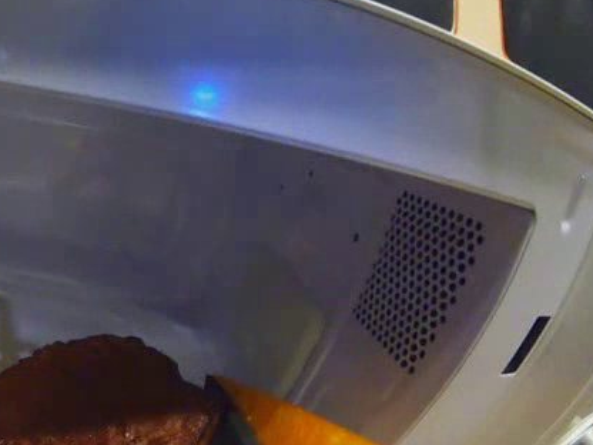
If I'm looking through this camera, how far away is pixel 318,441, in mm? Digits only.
120

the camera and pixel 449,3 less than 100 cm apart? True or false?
true

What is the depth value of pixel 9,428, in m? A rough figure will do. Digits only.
0.11

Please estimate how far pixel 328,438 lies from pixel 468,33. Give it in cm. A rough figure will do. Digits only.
64

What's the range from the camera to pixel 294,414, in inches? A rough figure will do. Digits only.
5

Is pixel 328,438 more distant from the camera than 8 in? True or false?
false

